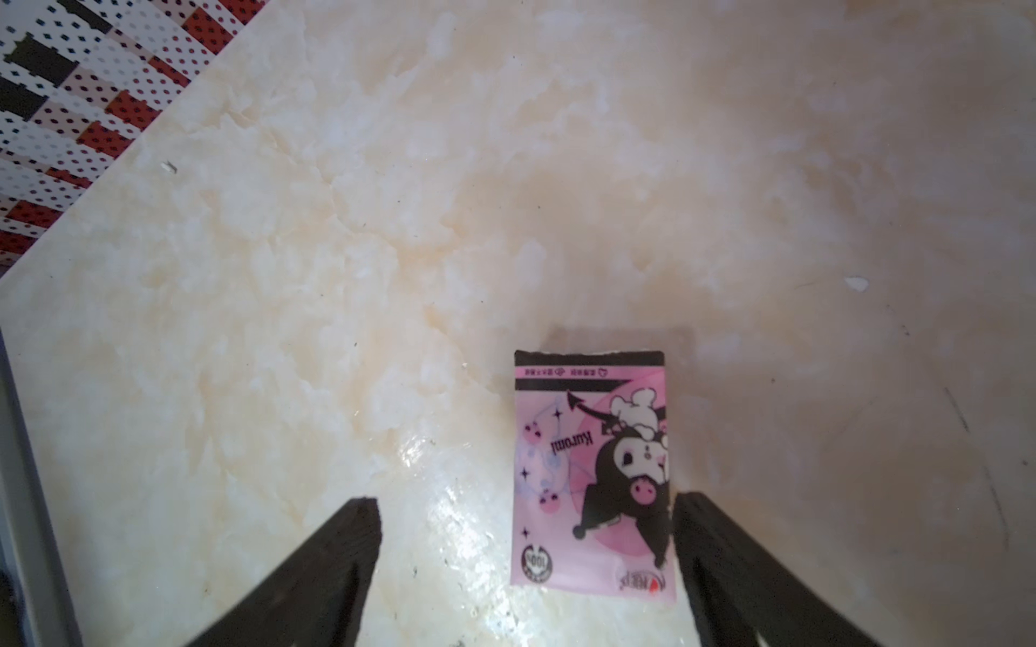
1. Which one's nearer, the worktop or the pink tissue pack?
the pink tissue pack
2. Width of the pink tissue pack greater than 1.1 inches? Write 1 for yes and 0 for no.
1
